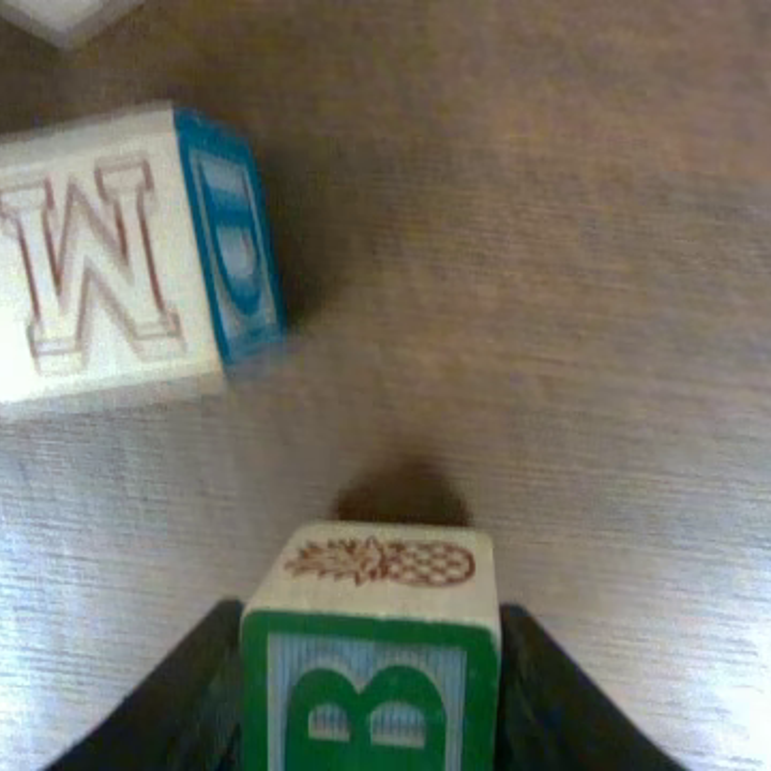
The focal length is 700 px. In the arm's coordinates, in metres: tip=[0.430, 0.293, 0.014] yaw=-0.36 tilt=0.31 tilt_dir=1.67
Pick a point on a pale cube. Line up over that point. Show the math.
Pale cube: pixel (369, 632)
Where the gripper would land: (365, 638)
Error right in the image ≈ 0.004 m
Error up in the image ≈ 0.010 m
Image right, in the arm's axes = (cos(yaw), sin(yaw)) = (cos(-0.36), sin(-0.36)) = (0.936, -0.352)
Image up, in the arm's axes = (-sin(yaw), cos(yaw)) = (0.352, 0.936)
Move = error right × image right + error up × image up = 0.004 × (0.936, -0.352) + 0.010 × (0.352, 0.936) = (0.007, 0.008) m
New position = tip + move = (0.430, 0.293) + (0.007, 0.008) = (0.437, 0.301) m
Distance to move = √(0.007² + 0.008²) = 0.011 m
Lined up already (within 0.02 m)? 0.011 < 0.02, so yes
